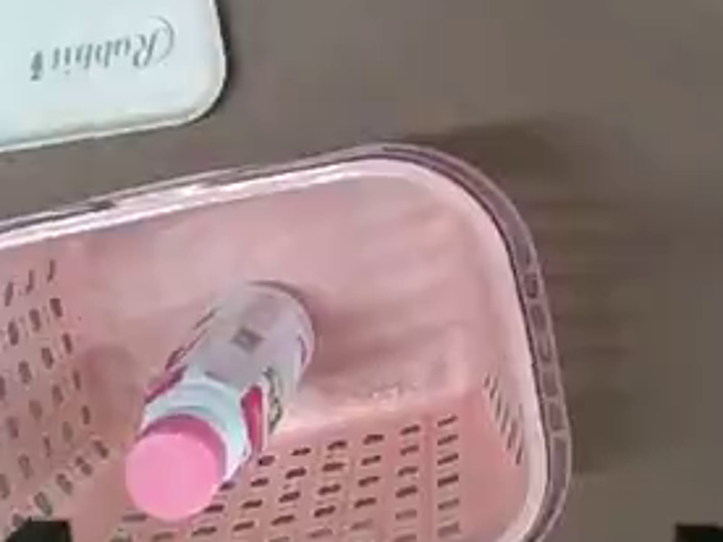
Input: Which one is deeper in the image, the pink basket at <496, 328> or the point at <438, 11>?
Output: The point at <438, 11>
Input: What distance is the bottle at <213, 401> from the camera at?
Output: 443 mm
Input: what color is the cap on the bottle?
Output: the cap is pink.
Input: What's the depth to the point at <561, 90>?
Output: 574 mm
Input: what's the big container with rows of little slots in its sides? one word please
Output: basket
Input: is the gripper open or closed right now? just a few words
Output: it looks open
